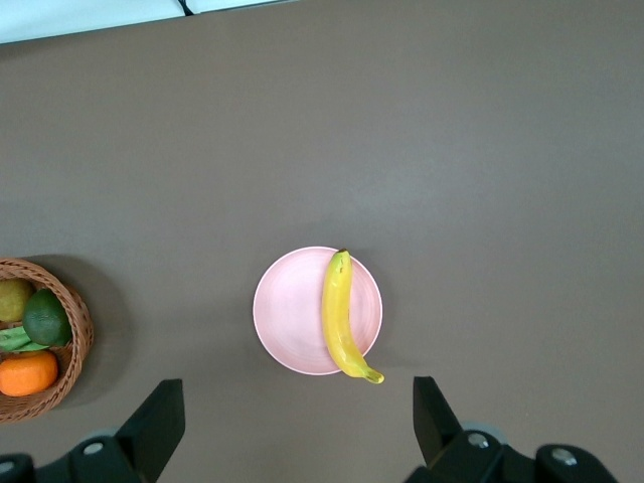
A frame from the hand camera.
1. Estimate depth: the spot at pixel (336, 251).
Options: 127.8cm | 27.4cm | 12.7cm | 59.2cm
59.2cm
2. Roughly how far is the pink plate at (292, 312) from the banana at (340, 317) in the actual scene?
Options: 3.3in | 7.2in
3.3in
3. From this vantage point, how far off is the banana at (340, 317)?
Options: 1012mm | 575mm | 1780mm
575mm
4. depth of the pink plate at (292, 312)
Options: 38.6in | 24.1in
24.1in
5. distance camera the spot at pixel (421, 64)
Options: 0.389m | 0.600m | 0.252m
0.600m
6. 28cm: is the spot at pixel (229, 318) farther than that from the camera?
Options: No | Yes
Yes
